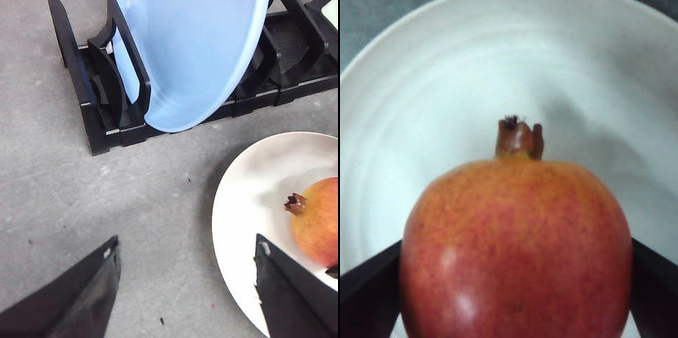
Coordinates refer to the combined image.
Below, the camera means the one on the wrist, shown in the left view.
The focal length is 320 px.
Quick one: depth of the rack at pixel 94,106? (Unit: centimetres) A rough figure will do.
Approximately 25 cm
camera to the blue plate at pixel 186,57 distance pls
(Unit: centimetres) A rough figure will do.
Approximately 28 cm
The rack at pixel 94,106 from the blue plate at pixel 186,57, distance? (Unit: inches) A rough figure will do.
Approximately 4 in
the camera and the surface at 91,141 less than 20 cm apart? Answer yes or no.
No
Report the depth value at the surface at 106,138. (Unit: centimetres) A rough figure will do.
Approximately 30 cm
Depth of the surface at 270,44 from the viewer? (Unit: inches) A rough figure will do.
Approximately 12 in
